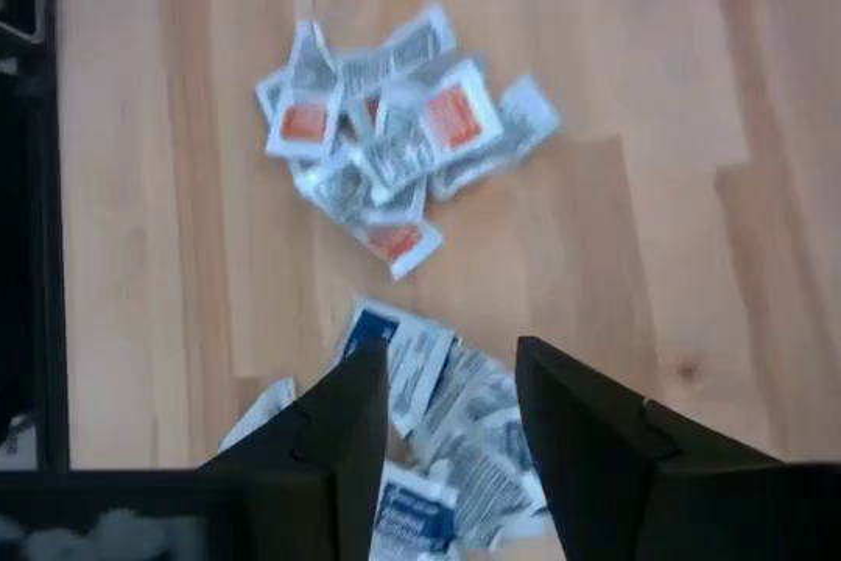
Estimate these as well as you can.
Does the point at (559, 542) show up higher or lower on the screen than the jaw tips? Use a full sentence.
In the photo, the point at (559, 542) appears lower than the jaw tips.
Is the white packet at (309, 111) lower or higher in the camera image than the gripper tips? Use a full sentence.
The white packet at (309, 111) is higher in the camera image.
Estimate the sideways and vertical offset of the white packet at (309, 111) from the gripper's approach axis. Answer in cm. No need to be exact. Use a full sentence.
The in-plane displacement from the gripper axis to the white packet at (309, 111) amounts to 6 centimeters left and 4 centimeters up.
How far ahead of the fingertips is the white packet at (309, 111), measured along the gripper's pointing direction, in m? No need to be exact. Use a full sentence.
The gripper's remaining advance to be level with the white packet at (309, 111) is 0.14 meters.
